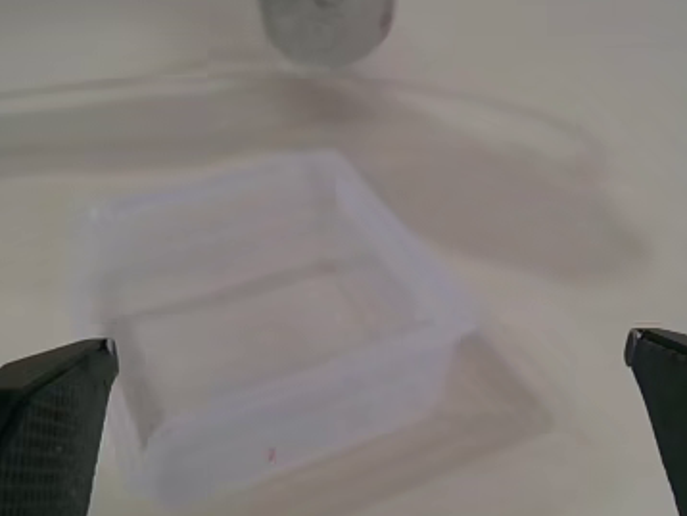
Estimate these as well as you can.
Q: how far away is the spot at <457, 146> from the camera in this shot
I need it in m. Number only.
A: 0.375
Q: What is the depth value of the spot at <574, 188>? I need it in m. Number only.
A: 0.353
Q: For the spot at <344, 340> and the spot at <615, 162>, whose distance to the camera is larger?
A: spot at <615, 162>
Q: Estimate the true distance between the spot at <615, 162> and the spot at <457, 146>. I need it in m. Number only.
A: 0.076
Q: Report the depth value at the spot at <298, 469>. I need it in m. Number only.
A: 0.230
